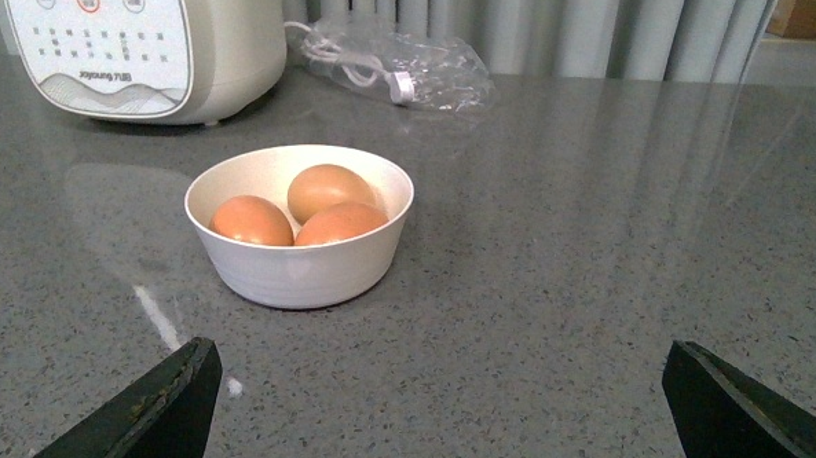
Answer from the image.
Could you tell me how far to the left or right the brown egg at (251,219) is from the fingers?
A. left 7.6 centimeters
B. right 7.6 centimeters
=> A.
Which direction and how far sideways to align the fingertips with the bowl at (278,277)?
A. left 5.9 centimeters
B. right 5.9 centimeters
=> A.
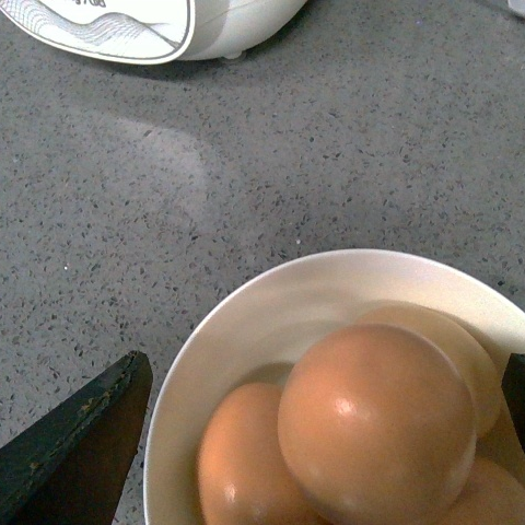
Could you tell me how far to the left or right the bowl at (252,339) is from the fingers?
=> left 1.8 centimeters
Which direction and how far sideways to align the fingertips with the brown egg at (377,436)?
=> right 0.9 centimeters
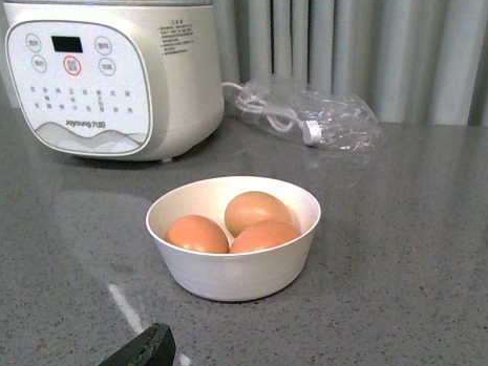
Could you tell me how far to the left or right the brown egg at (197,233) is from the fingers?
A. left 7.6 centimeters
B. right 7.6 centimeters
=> A.
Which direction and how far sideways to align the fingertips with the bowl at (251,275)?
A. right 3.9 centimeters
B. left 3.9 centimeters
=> B.
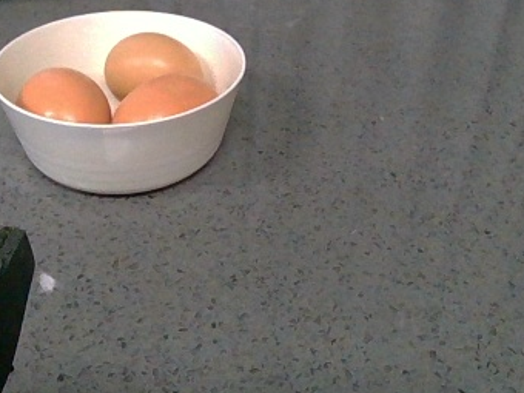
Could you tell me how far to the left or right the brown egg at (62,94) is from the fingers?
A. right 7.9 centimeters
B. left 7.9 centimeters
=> B.
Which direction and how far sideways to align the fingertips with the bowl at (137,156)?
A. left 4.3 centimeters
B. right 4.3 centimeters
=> A.
